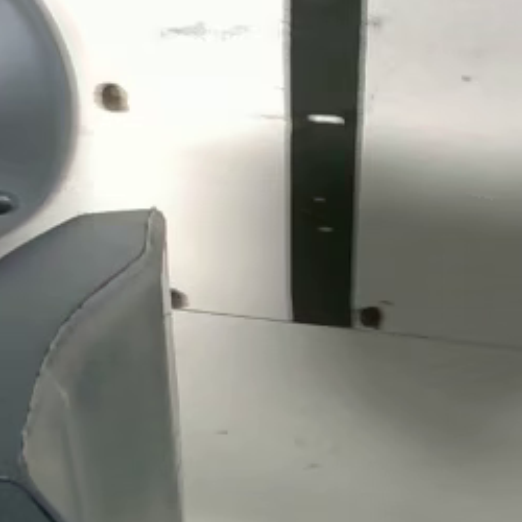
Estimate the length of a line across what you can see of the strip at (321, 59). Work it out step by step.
True size: about 1.9 cm
Edge pixels: (289, 59), (362, 59)
Size in the image = 362 - 289 = 73 px
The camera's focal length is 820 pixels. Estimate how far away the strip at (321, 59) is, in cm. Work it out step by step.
Distance = focal length * true size / size in the image = 820 * 1.9 / 73 = 21.3 cm
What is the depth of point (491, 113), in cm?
21.0
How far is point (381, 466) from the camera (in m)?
0.28
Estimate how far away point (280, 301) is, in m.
0.26
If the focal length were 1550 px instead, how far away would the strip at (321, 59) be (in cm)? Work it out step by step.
Distance = focal length * true size / size in the image = 1550 * 1.9 / 73 = 40.3 cm
